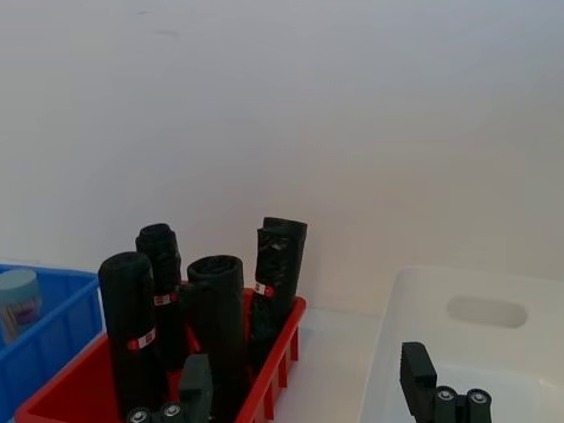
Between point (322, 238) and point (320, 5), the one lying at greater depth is point (322, 238).
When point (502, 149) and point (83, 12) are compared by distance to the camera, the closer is point (502, 149).
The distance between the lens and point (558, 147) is 0.468 metres.
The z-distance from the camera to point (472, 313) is 0.488 metres.
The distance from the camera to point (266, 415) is 0.432 metres.
